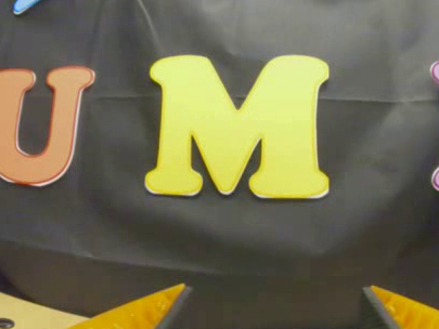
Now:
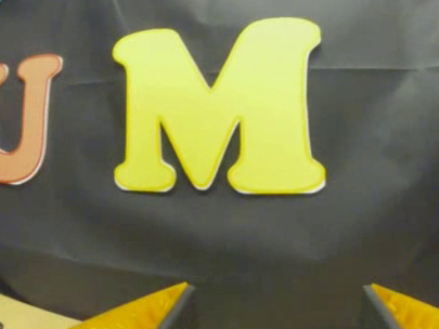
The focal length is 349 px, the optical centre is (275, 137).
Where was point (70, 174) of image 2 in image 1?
[98, 178]
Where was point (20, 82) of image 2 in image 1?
[49, 90]
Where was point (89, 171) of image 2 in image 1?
[117, 176]
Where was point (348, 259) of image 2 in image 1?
[346, 254]
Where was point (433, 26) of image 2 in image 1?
[416, 67]
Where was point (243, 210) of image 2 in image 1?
[259, 212]
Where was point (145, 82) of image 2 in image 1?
[179, 101]
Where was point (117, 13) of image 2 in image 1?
[153, 36]
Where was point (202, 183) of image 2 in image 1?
[226, 188]
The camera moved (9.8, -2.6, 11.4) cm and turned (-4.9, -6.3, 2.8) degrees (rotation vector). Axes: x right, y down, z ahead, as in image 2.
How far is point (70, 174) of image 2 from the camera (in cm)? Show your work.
Same point in image 1: (98, 178)
Lens distortion: too large to triangulate
Depth by eye ≈ 55.6 cm
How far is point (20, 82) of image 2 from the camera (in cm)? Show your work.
Same point in image 1: (49, 90)
Lens distortion: too large to triangulate
Depth by eye ≈ 57.0 cm
